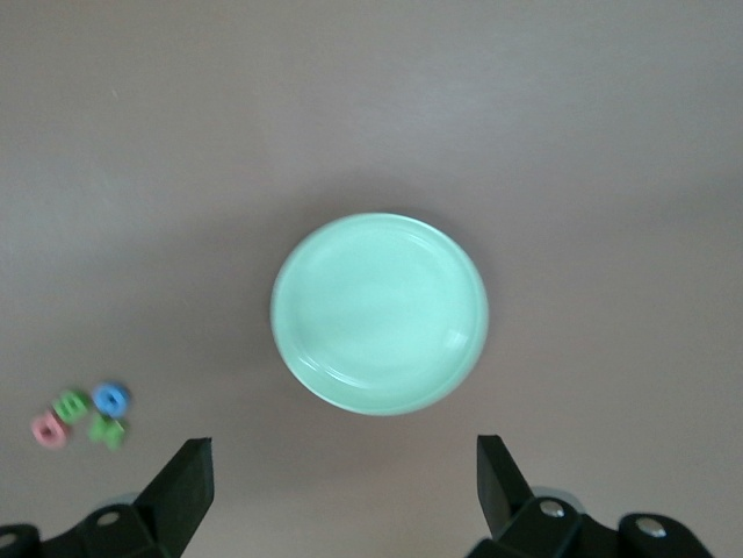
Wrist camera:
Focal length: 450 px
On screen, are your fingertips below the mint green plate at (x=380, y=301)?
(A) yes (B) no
A
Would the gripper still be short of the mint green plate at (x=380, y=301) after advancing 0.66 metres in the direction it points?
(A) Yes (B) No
B
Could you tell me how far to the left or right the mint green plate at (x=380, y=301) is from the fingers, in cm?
right: 1.9 centimetres
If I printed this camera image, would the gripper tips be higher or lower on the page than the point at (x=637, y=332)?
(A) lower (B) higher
A
